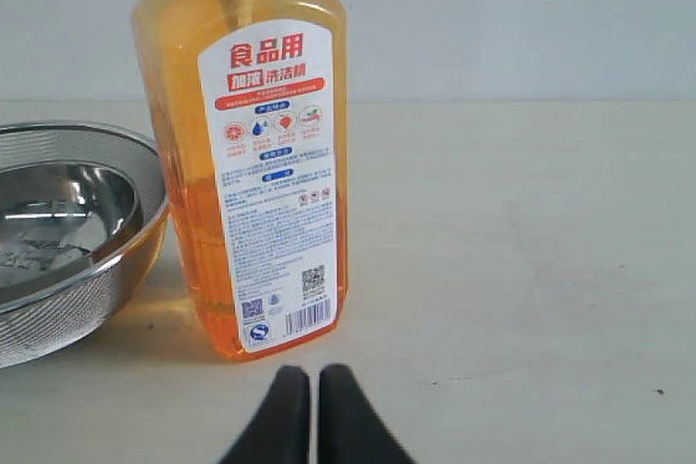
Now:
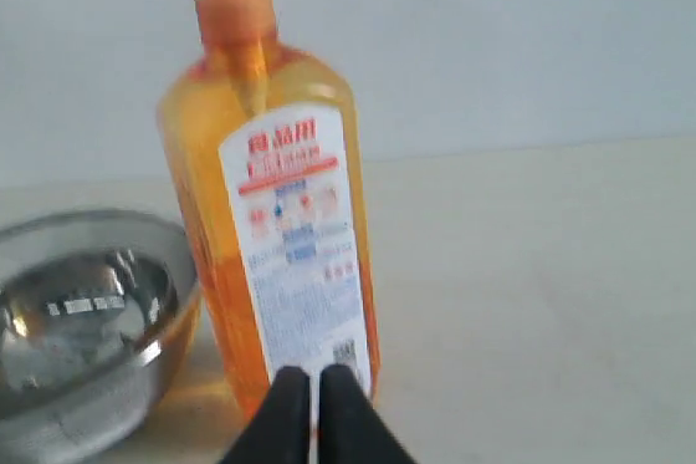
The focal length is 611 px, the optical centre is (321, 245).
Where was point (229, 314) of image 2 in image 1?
[196, 232]
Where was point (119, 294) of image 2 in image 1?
[81, 206]
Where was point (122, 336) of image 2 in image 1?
[81, 247]
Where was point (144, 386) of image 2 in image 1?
[102, 297]
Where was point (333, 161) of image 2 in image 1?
[319, 81]
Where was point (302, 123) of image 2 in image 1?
[289, 39]
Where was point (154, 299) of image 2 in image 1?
[118, 214]
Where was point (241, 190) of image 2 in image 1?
[219, 104]
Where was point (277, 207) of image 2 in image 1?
[256, 125]
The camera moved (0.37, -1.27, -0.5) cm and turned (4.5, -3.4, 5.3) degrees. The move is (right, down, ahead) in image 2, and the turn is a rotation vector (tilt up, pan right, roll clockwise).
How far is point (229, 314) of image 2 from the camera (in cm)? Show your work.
Match in image 1: (196, 232)
Lens distortion: small
Without the rotation = (196, 232) rotated by (-4.5, 3.4, -5.3) degrees = (235, 290)
Disparity in y = 290 - 314 = -24 px
Pixels from centre = 290 - 245 = 45 px
Depth = (focal length · move down - pixels from centre · move ahead) / disparity = (611 · (-1.27) - 45 · (-0.5)) / (-24) = (-775.97 - (-22.5)) / (-24) = -753.47 / (-24) = 31.4 cm
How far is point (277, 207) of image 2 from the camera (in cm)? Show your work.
Match in image 1: (256, 125)
Lens distortion: small
Without the rotation = (256, 125) rotated by (-4.5, 3.4, -5.3) degrees = (285, 179)
Disparity in y = 179 - 207 = -28 px
Pixels from centre = 179 - 245 = -66 px
Depth = (focal length · move down - pixels from centre · move ahead) / disparity = (611 · (-1.27) - (-66) · (-0.5)) / (-28) = (-775.97 - 33) / (-28) = -808.97 / (-28) = 28.9 cm
